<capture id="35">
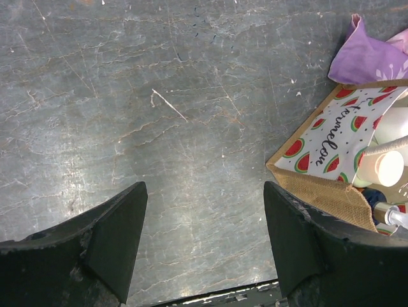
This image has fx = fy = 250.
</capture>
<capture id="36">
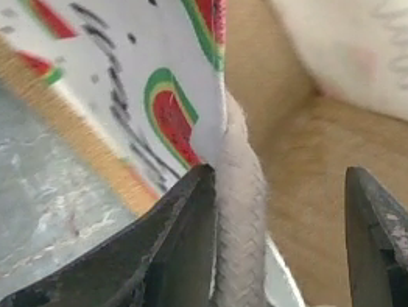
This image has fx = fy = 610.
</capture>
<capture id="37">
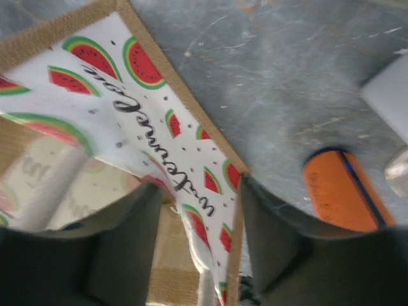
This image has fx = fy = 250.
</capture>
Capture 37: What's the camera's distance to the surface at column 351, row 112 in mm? 235
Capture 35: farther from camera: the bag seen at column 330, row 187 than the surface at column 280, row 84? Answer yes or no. no
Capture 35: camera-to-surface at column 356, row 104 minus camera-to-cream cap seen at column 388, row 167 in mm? 67
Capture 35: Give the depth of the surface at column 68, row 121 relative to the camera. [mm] 319
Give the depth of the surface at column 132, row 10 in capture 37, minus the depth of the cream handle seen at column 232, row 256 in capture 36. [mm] 75
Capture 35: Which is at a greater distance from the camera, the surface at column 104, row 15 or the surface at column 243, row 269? surface at column 243, row 269
